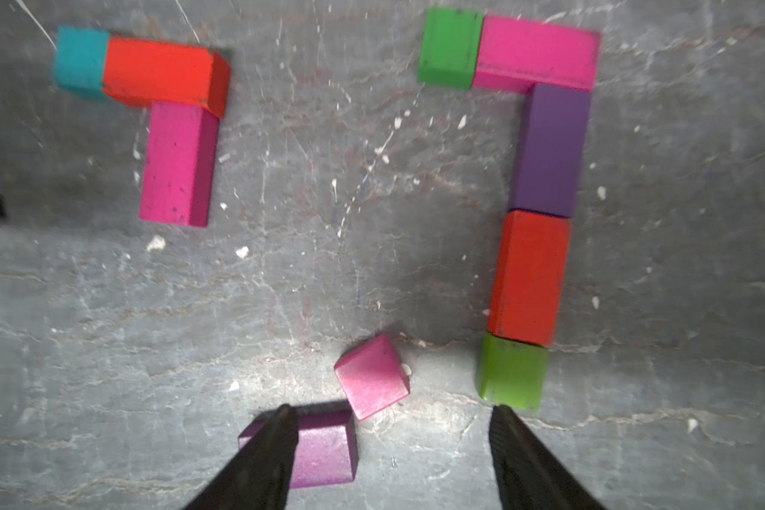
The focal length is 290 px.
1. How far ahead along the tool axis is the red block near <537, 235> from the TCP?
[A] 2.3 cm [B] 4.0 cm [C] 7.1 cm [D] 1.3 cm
C
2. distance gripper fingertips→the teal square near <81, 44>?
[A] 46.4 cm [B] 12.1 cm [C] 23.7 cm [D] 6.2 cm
C
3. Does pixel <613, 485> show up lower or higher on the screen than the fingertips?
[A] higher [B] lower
B
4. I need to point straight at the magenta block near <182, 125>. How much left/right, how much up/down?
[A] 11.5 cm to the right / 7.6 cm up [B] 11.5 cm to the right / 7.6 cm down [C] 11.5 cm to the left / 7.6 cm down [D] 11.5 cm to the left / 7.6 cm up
D
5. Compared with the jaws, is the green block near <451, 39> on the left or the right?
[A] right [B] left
A
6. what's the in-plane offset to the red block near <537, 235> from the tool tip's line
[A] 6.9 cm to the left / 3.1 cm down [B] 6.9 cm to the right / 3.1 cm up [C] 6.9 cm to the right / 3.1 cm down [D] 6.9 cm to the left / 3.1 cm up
B
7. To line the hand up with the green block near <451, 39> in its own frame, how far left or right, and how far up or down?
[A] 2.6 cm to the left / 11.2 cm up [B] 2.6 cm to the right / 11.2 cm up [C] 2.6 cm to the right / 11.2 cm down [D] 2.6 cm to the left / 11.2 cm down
B
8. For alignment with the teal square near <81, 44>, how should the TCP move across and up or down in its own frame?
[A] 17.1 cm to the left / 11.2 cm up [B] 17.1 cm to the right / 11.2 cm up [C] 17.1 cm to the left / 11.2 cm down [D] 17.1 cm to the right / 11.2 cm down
A
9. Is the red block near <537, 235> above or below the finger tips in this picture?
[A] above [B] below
A
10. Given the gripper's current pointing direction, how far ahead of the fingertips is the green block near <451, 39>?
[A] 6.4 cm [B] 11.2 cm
B
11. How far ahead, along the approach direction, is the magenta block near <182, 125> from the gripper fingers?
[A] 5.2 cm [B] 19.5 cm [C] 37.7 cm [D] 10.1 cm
D
